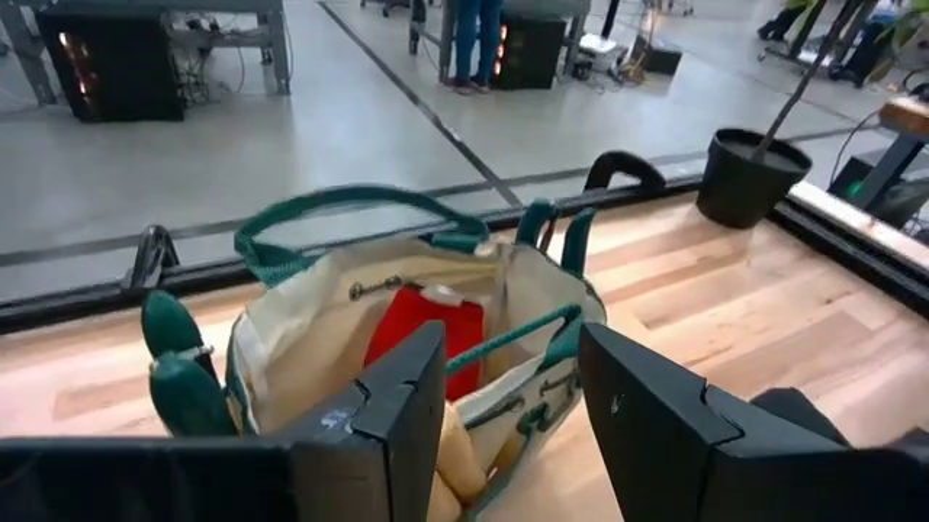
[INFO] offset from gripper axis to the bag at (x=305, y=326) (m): left by 0.094, down by 0.057
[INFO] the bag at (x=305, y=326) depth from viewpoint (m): 0.241
